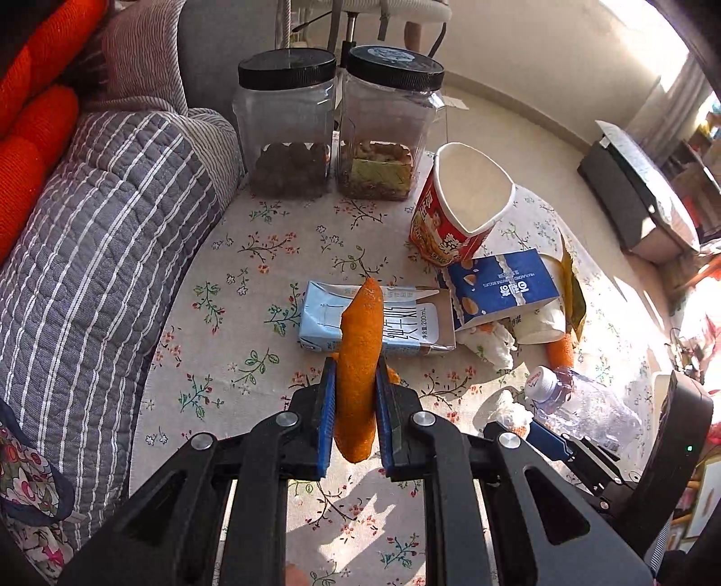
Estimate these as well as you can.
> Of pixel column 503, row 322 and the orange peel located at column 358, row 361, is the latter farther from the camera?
no
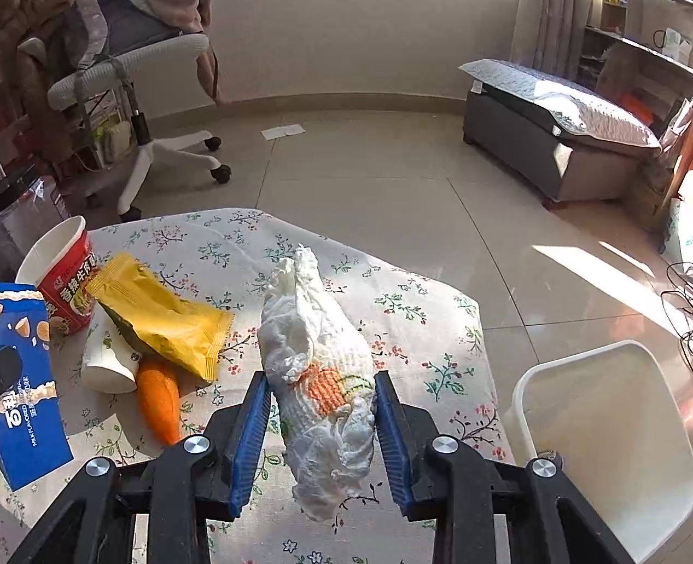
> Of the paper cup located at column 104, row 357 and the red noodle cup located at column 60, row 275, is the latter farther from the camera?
yes
